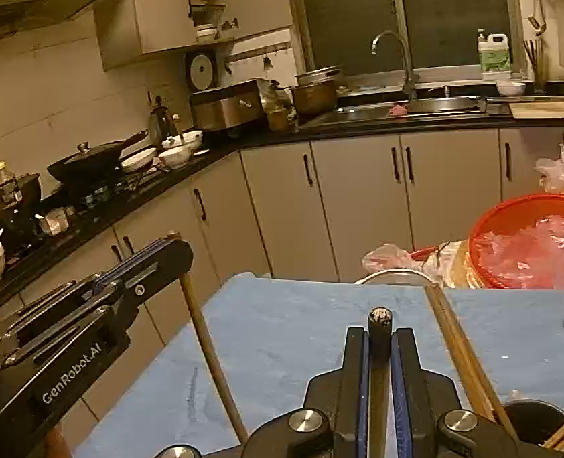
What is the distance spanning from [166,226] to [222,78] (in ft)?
3.95

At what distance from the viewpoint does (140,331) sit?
4.247 ft

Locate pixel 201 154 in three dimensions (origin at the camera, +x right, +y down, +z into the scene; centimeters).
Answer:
(-33.6, -29.9, 163.8)

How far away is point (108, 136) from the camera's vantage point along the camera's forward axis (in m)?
1.77

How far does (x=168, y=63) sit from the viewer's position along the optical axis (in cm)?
203.6

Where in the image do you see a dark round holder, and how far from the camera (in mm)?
[532,422], 256 mm

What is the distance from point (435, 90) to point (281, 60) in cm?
83.7

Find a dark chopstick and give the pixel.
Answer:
[376, 445]

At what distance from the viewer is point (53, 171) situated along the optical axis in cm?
135.7

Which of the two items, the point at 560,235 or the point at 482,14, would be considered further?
the point at 482,14

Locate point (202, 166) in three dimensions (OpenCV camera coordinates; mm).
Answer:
(-314, -239, 1571)

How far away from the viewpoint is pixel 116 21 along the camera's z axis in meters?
1.55

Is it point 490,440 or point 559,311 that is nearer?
point 490,440

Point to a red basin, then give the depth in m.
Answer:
(534, 238), 0.670 m

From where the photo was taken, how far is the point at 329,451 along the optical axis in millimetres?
72

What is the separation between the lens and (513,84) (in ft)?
4.68

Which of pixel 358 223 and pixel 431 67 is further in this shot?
pixel 431 67

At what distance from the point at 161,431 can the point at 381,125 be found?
1.28 metres

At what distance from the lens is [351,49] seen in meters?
1.97

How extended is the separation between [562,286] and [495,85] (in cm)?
135.2
